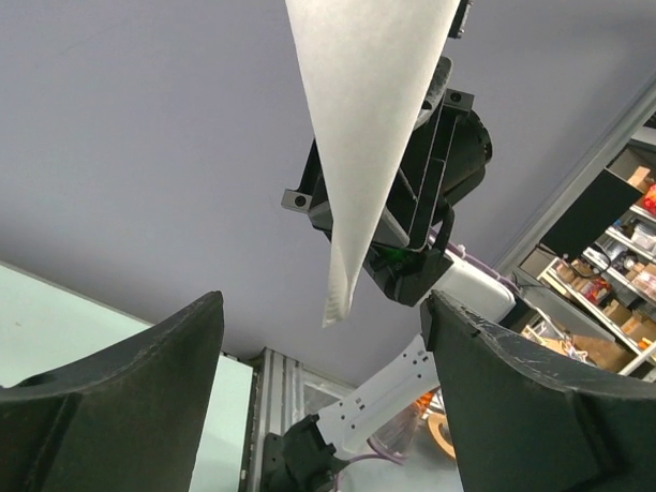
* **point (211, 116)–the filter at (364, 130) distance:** 64.4 cm
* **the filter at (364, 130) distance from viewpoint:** 9.3 cm
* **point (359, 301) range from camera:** 86.0 cm
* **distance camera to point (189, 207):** 74.2 cm
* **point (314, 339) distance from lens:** 89.3 cm
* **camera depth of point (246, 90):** 66.6 cm
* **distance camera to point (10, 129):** 66.2 cm
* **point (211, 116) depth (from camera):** 67.8 cm
